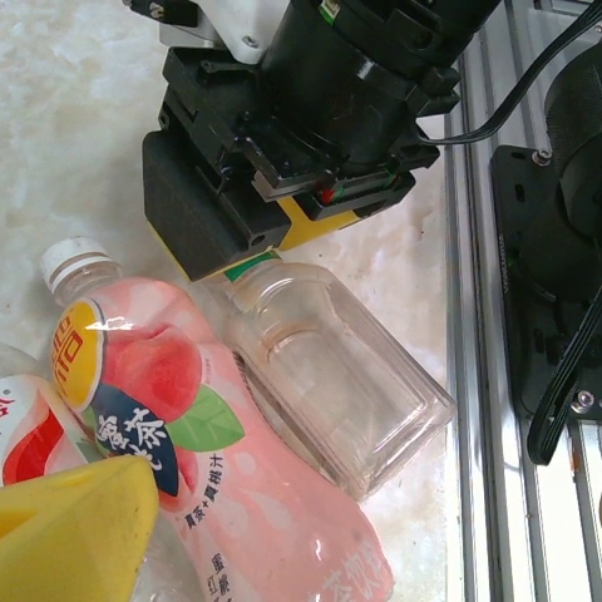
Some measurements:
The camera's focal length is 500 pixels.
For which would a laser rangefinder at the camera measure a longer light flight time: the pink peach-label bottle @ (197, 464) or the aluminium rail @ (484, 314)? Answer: the aluminium rail
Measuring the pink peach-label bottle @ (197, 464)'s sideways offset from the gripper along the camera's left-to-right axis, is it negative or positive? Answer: negative
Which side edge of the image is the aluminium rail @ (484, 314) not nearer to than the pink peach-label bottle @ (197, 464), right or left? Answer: left
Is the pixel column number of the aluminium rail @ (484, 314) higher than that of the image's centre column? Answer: yes
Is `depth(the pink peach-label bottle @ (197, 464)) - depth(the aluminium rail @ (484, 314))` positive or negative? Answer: negative
